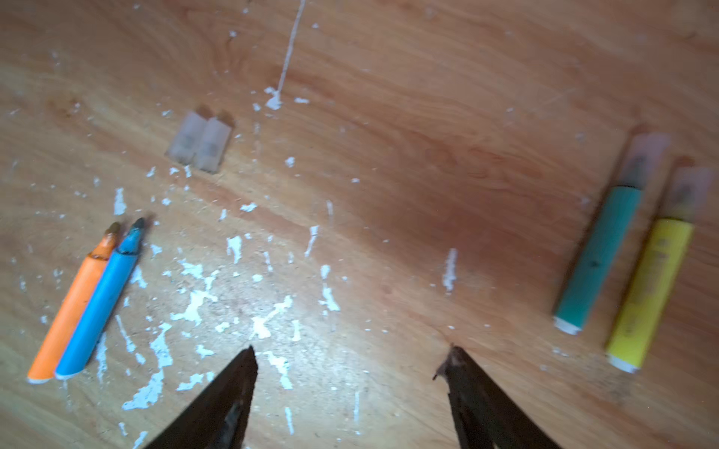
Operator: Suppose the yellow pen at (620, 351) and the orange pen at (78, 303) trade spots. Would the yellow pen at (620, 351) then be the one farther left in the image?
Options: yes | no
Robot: yes
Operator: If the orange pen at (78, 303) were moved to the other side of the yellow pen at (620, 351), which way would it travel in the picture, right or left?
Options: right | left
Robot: right
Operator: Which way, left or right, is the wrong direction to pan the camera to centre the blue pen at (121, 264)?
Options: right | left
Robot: right
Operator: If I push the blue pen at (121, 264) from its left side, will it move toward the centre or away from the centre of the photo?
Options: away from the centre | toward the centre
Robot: toward the centre
